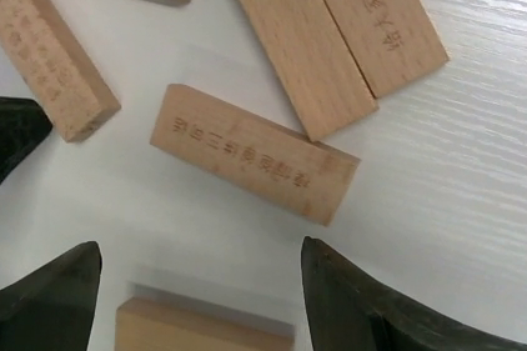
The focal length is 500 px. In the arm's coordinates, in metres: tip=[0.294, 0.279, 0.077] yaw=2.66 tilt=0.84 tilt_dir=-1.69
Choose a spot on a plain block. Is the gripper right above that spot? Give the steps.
Plain block: pixel (205, 350)
Where the gripper would land: (251, 223)
Error right in the image: about -0.017 m
Error up in the image: about -0.050 m
Image right, in the arm's axes = (cos(yaw), sin(yaw)) = (cos(2.66), sin(2.66)) = (-0.886, 0.463)
Image up, in the arm's axes = (-sin(yaw), cos(yaw)) = (-0.463, -0.886)
Move = error right * image right + error up * image up = -0.017 * (-0.886, 0.463) + (-0.050) * (-0.463, -0.886) = (0.038, 0.036) m
Target = tip + move = (0.294, 0.279) + (0.038, 0.036) = (0.332, 0.315) m
Distance to move = sqrt(0.038^2 + 0.036^2) = 0.052 m
Lined up (within 0.02 m)? 0.052 >= 0.02, so no
